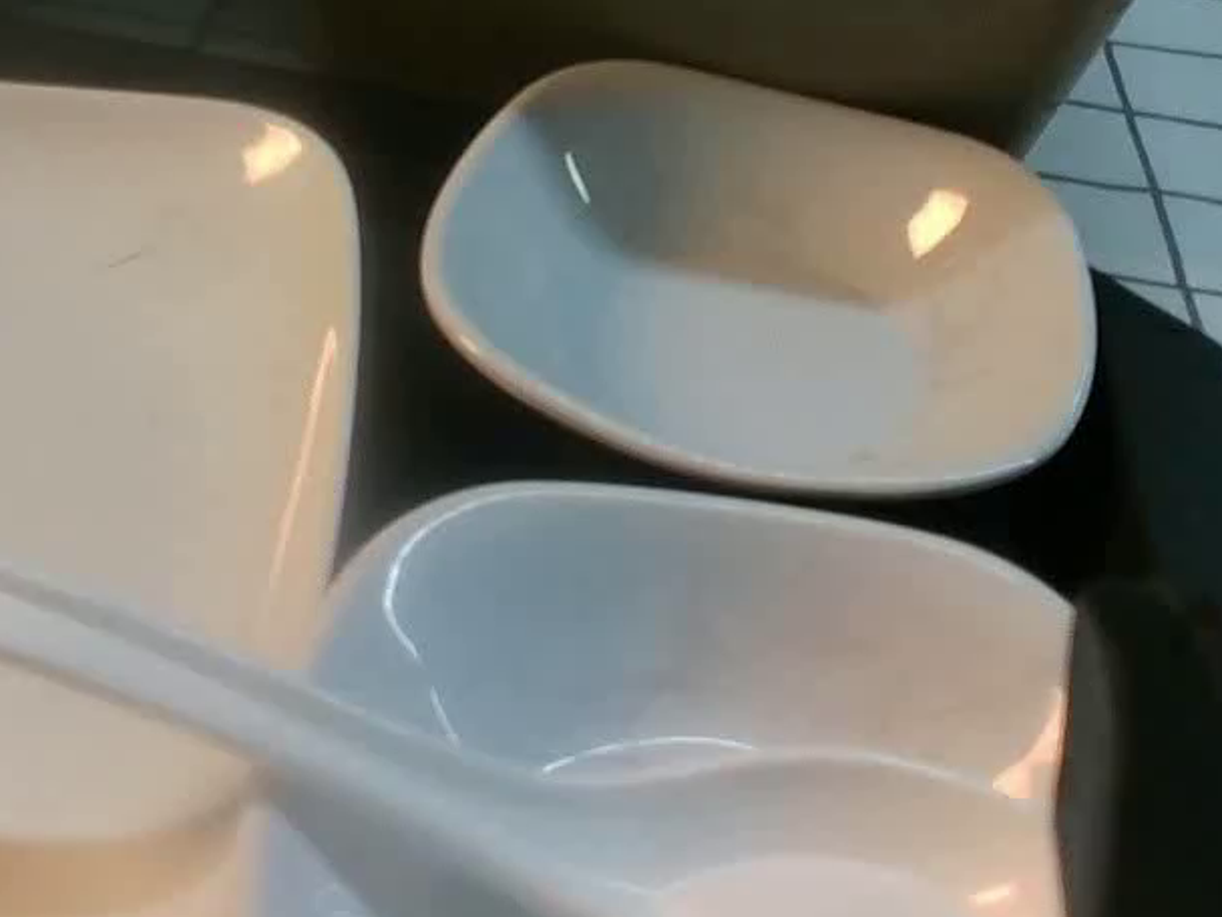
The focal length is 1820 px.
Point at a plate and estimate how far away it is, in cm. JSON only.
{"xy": [748, 270], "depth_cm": 38.3}
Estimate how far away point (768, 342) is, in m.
0.367
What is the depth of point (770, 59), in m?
0.394
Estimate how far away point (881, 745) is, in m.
0.278
